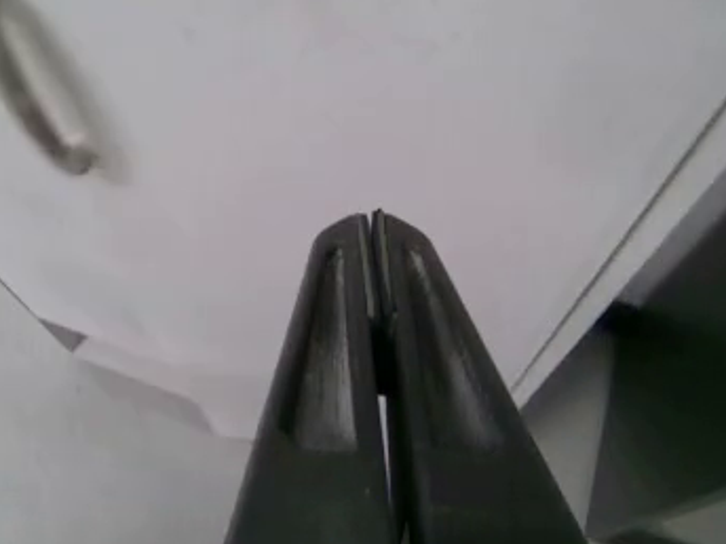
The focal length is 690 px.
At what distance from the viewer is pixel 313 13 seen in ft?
0.794

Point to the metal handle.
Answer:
(30, 76)

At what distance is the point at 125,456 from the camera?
0.933 m

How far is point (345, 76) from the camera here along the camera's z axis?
268 mm

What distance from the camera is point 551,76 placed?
0.786 feet

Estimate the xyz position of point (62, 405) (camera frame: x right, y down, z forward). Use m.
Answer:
(-0.433, 0.192, 0.965)

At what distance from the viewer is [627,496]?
2.497 ft

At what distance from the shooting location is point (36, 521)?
0.897 m

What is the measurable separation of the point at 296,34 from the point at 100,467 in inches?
32.80

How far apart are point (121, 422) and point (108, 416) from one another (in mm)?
22

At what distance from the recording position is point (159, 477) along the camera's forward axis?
3.022 ft

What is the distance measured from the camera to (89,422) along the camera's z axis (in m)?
0.951

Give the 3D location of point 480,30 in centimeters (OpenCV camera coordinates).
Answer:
(3.8, -7.9, 22.9)

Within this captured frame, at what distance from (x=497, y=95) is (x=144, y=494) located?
2.708 feet
